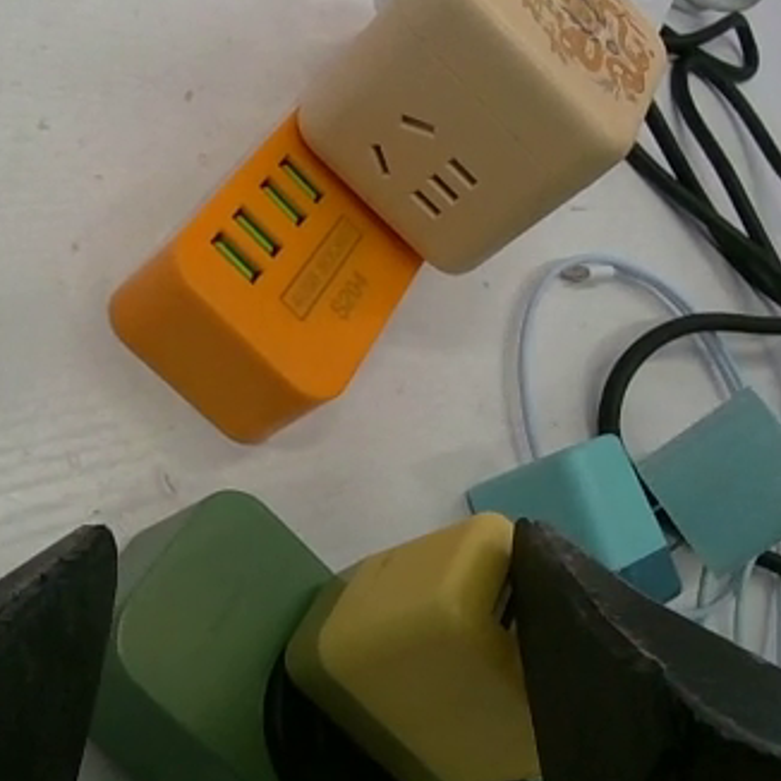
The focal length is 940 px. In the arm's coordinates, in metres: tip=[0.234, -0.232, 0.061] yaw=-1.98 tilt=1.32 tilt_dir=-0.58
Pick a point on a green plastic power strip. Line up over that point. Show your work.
Green plastic power strip: pixel (223, 583)
Where the gripper would land: (224, 578)
Gap right in the image: about 0.000 m
Gap up in the image: about -0.001 m
Image right, in the arm's axes = (cos(yaw), sin(yaw)) = (cos(-1.98), sin(-1.98)) = (-0.398, -0.917)
Image up, in the arm's axes = (-sin(yaw), cos(yaw)) = (0.917, -0.398)
Move = gap right * image right + gap up * image up = 0.000 * (-0.398, -0.917) + (-0.001) * (0.917, -0.398) = (-0.001, 0.000) m
Target = tip + move = (0.234, -0.232) + (-0.001, 0.000) = (0.233, -0.232) m
Distance to move = sqrt((-0.001)^2 + 0.000^2) = 0.001 m
Lined up already (within 0.02 m)? 0.001 < 0.02, so yes
